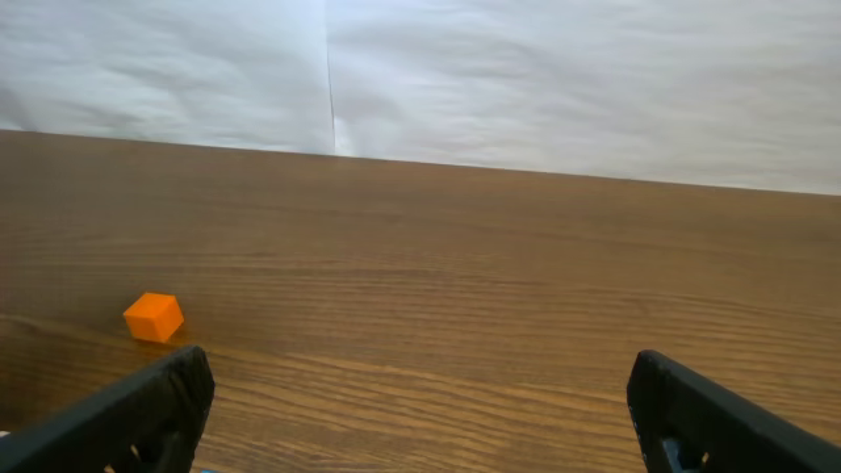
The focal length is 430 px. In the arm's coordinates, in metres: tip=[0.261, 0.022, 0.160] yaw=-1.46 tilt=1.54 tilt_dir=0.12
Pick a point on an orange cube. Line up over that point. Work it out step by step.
Orange cube: pixel (153, 314)
Where the gripper would land: below the picture
Offset right in the picture ≈ -0.203 m
Offset up in the picture ≈ 0.176 m
Picture right, in the arm's axes = (cos(yaw), sin(yaw)) = (cos(-1.46), sin(-1.46)) = (0.111, -0.994)
Picture up, in the arm's axes = (-sin(yaw), cos(yaw)) = (0.994, 0.111)
Move = offset right * picture right + offset up * picture up = -0.203 * (0.111, -0.994) + 0.176 * (0.994, 0.111) = (0.152, 0.221) m
Goal = tip + move = (0.261, 0.022) + (0.152, 0.221) = (0.413, 0.243) m
Distance to move = sqrt(0.152^2 + 0.221^2) = 0.268 m
Already lined up (within 0.02 m)? 0.268 >= 0.02, so no
